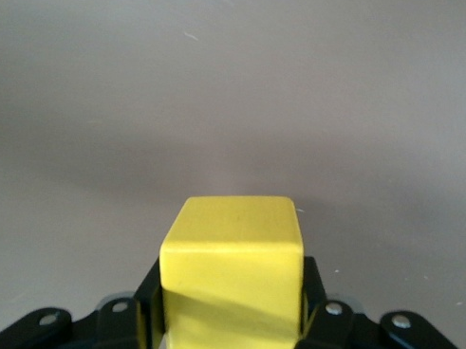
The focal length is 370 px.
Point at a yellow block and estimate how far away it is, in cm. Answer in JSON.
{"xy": [233, 249], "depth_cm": 12.6}
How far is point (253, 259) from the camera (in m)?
0.13
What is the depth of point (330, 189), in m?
0.28
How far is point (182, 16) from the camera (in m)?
0.25
